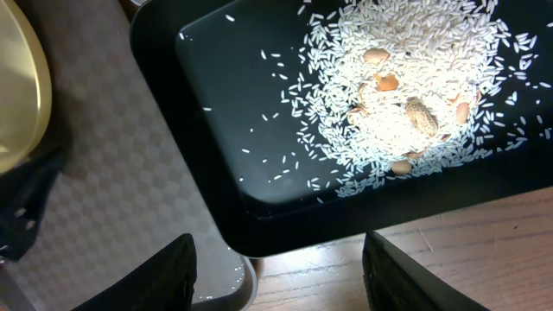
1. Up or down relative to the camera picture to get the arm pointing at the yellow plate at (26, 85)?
Up
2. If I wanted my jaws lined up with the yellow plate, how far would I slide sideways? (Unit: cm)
Left by 21.7 centimetres
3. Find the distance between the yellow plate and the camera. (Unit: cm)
Approx. 24.2 centimetres
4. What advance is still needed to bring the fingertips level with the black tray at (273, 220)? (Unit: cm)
Approx. 12.2 centimetres
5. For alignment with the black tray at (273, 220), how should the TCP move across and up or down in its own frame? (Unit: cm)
Left by 0.1 centimetres; down by 8.0 centimetres
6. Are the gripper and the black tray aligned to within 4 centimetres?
No
